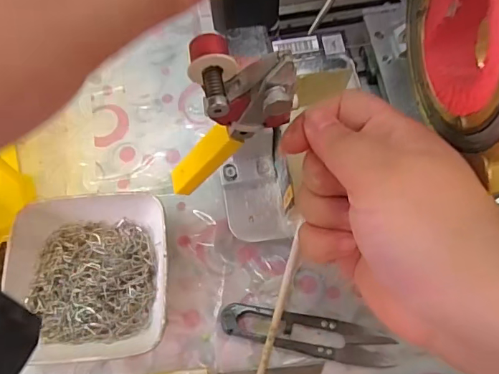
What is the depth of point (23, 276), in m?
0.268
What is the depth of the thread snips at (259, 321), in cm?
27.2
